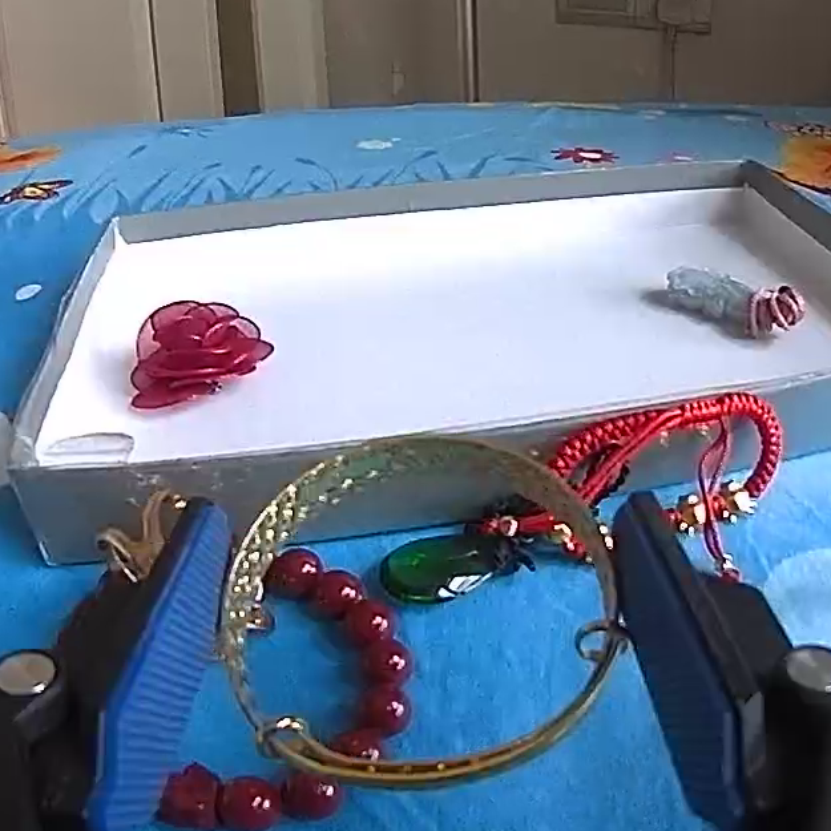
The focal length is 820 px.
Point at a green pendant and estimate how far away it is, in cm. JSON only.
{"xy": [436, 567], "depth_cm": 18.9}
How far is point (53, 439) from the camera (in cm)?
21.6
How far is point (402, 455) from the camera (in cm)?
13.5
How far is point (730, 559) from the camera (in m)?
0.190
